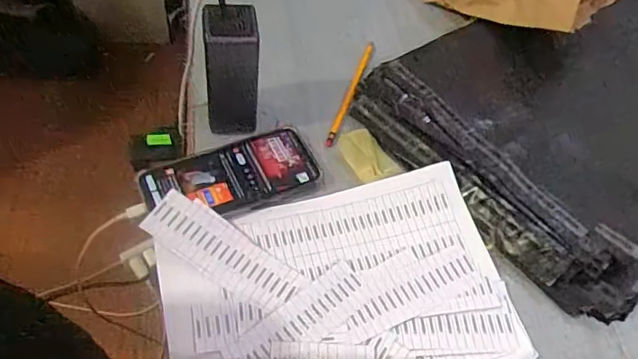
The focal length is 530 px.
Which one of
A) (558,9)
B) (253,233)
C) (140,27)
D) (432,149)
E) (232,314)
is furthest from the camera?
(140,27)

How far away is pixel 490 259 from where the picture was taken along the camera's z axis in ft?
1.68

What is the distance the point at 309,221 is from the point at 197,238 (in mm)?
108

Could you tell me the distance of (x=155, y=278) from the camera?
0.47 metres

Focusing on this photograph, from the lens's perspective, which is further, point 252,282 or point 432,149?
point 432,149

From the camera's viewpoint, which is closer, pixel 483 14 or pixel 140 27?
pixel 483 14

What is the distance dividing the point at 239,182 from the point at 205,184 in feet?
0.11

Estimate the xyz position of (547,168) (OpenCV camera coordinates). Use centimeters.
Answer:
(24.3, -1.2, 55.8)

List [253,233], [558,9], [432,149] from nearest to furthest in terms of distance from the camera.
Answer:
[253,233]
[432,149]
[558,9]

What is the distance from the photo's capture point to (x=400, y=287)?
48.5cm

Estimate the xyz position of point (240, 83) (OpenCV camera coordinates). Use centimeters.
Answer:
(-7.7, -9.4, 52.3)

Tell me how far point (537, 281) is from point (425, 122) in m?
0.20

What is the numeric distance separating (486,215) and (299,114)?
0.23 m

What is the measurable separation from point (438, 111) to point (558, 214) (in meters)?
0.17

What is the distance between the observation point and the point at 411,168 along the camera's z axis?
558mm

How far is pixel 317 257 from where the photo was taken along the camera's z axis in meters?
0.50

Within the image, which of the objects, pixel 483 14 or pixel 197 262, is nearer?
pixel 197 262

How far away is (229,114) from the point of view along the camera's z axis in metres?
0.56

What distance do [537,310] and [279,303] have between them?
240mm

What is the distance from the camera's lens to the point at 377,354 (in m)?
0.45

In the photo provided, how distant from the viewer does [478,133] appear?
0.57 meters

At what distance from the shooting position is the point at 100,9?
124.8cm

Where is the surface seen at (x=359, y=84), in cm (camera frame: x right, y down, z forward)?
(4.8, -11.2, 62.5)
